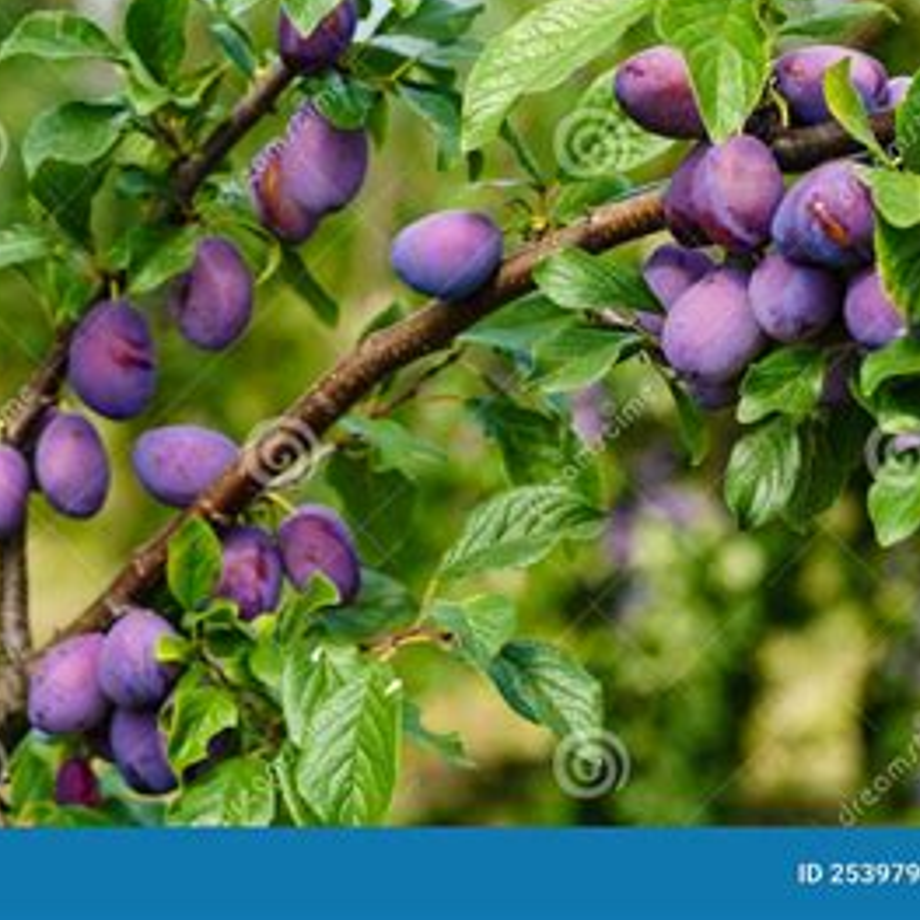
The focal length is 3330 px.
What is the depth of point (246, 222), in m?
1.275
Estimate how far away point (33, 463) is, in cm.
129.9
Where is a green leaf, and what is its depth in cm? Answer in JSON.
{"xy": [543, 54], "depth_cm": 109.8}
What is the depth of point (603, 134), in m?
1.215
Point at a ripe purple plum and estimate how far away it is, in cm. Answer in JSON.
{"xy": [113, 362], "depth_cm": 126.2}
